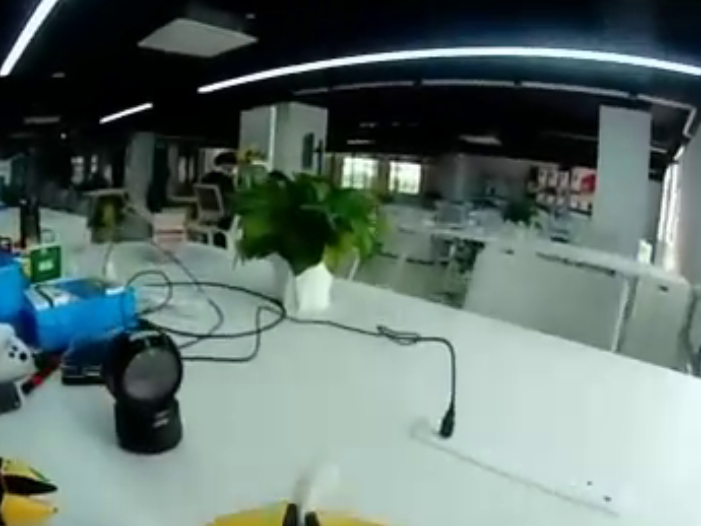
<question>Depth to point (29,313), please. Give it in cm. No need to be exact.</question>
<answer>59</answer>
<question>Estimate the camera's range to point (445,165). Give it in cm. No need to be exact.</question>
<answer>524</answer>
<question>I'm trying to figure out if point (252,242) or point (523,447) is closer to the camera. Which?</question>
<answer>point (523,447)</answer>
<question>Estimate depth: point (594,500). Give it in cm. No need to be exact.</question>
<answer>37</answer>
<question>What's the camera depth reading for point (171,141) in cm? No need to be exact.</question>
<answer>520</answer>
<question>From the camera, how far is point (189,9) in cm? No need to be exact.</question>
<answer>317</answer>
